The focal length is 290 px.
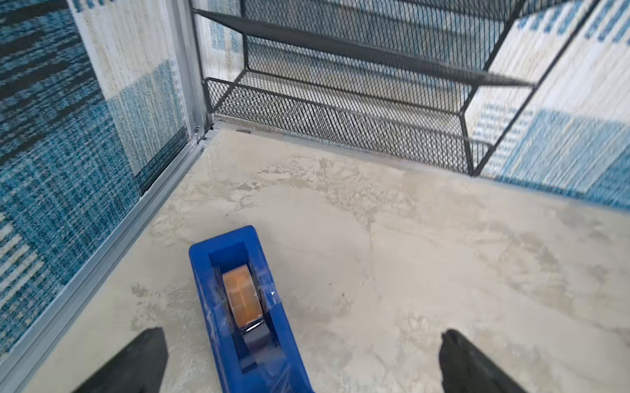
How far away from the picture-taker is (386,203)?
15.45 inches

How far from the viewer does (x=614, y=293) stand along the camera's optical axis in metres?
0.338

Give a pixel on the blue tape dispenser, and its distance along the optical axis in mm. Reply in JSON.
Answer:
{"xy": [257, 334], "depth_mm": 213}

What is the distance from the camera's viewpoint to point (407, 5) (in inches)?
13.80

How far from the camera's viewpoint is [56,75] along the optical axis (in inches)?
9.98

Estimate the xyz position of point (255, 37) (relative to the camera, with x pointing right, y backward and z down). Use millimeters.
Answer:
(-85, -394, -212)

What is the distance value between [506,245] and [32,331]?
0.530 meters

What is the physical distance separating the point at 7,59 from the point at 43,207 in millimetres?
129

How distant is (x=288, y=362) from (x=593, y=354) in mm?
294

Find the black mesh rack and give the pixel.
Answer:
(349, 68)

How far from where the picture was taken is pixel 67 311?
0.277 metres

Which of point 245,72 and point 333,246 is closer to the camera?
point 333,246

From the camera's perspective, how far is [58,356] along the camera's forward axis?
22.9 cm

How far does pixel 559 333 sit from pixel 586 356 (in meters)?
0.023

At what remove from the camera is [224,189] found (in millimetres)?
373

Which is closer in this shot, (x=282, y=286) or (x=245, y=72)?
(x=282, y=286)

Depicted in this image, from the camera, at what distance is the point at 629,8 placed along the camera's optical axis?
324 mm

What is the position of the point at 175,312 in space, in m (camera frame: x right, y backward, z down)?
(-0.130, -0.263, 0.100)

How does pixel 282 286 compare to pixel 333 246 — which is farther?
pixel 333 246
